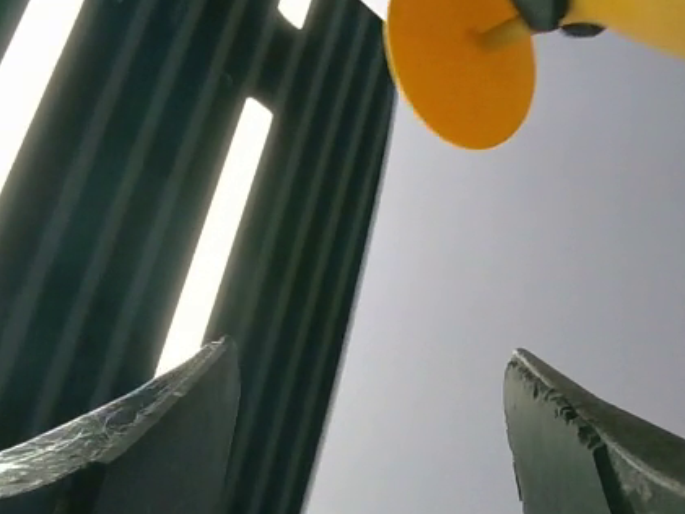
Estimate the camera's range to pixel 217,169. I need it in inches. about 93.0 inches
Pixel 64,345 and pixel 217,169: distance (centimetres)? about 82.3 centimetres
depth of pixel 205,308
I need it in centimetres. about 227.7 centimetres
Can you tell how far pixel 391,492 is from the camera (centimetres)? about 88.5 centimetres
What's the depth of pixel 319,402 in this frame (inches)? about 104.5 inches
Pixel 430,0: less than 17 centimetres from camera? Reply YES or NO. NO
